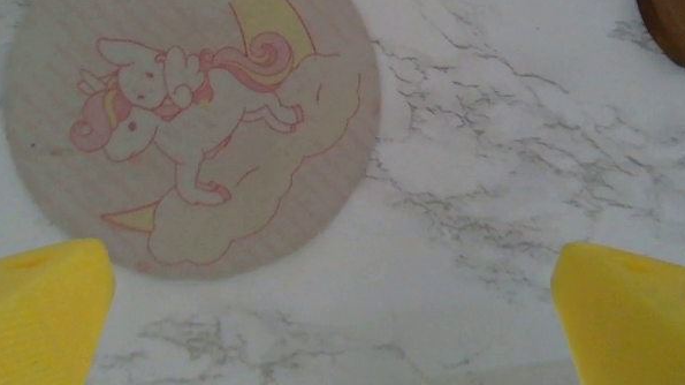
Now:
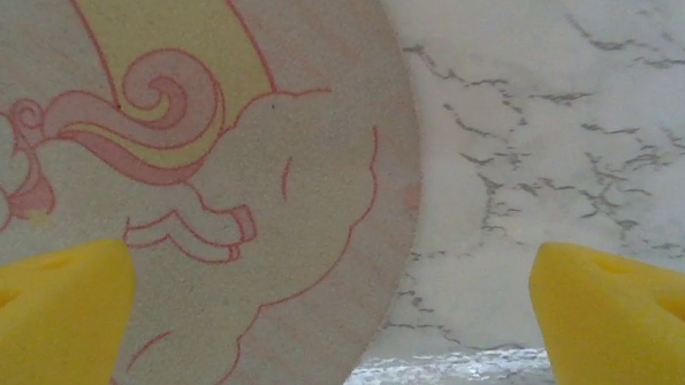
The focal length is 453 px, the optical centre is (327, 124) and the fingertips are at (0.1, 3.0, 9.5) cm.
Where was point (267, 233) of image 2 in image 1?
[309, 119]
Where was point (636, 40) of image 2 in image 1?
[472, 45]
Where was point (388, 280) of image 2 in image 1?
[365, 150]
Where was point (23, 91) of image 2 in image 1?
[206, 45]
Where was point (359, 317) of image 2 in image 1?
[351, 169]
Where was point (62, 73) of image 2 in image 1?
[224, 38]
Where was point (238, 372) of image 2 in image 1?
[291, 192]
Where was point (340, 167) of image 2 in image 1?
[343, 90]
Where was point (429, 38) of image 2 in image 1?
[382, 37]
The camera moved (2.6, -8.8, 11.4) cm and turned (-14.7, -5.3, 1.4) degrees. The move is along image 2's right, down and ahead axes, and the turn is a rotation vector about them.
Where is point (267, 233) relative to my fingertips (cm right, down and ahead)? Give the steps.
Same point in image 1: (309, 119)
Lens distortion: small
Corrected for the turn = (309, 119) rotated by (14.7, 5.3, -1.4) degrees = (350, 0)
Shift in y = 0 - 233 = -233 px
Pixels from centre = 0 - 124 = -124 px
Depth = (focal length · move down - pixels from centre · move ahead) / shift = (453 · (-8.8) - (-124) · 11.4) / (-233) = (-3986.4 - (-1413.6)) / (-233) = -2572.8 / (-233) = 11.0 cm
Right of the camera = (x - centre x) · depth / focal length = (267 - 327) · 11.0 / 453 = -1.5 cm
Down from the camera = (y - centre y) · depth / focal length = (233 - 124) · 11.0 / 453 = 2.6 cm
Offset = (right, down, depth) - fingertips = (-1.5, 2.6, 11.0) - (0.1, 3.0, 9.5) = (-1.6, -0.4, 1.5) cm
Between the fingers? maybe
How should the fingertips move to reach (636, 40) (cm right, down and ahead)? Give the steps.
Same point in image 1: (472, 45)
Lens distortion: small
Corrected for the turn = (472, 45) rotated by (14.7, 5.3, -1.4) degrees = (531, -94)
Shift in y = -94 - 40 = -134 px
Pixels from centre = -94 - 124 = -218 px
Depth = (focal length · move down - pixels from centre · move ahead) / shift = (453 · (-8.8) - (-218) · 11.4) / (-134) = (-3986.4 - (-2485.2)) / (-134) = -1501.2 / (-134) = 11.2 cm
Right of the camera = (x - centre x) · depth / focal length = (636 - 327) · 11.2 / 453 = 7.6 cm
Down from the camera = (y - centre y) · depth / focal length = (40 - 124) · 11.2 / 453 = -2.1 cm
Offset = (right, down, depth) - fingertips = (7.6, -2.1, 11.2) - (0.1, 3.0, 9.5) = (7.5, -5.1, 1.7) cm
Between the fingers? no
